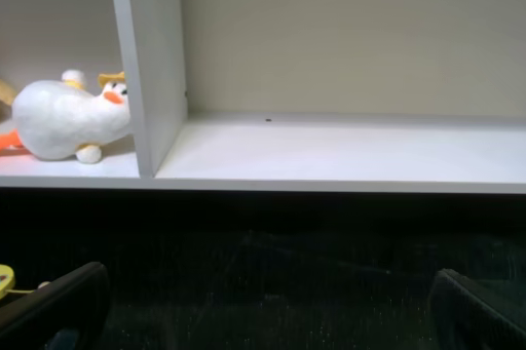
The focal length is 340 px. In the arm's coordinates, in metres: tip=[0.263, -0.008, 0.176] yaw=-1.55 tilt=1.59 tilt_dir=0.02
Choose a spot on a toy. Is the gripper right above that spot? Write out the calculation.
Toy: at (70, 120)
Where the gripper would land: below the picture
Offset right in the picture ≈ -0.196 m
Offset up in the picture ≈ 0.228 m
Picture right, in the arm's axes = (cos(yaw), sin(yaw)) = (cos(-1.55), sin(-1.55)) = (0.021, -1.000)
Picture up, in the arm's axes = (-sin(yaw), cos(yaw)) = (1.000, 0.021)
Move = offset right × picture right + offset up × picture up = -0.196 × (0.021, -1.000) + 0.228 × (1.000, 0.021) = (0.224, 0.201) m
Target = tip + move = (0.263, -0.008) + (0.224, 0.201) = (0.487, 0.193) m
Distance to move = √(0.224² + 0.201²) = 0.301 m
Lined up (within 0.02 m)? 0.301 ≥ 0.02, so no
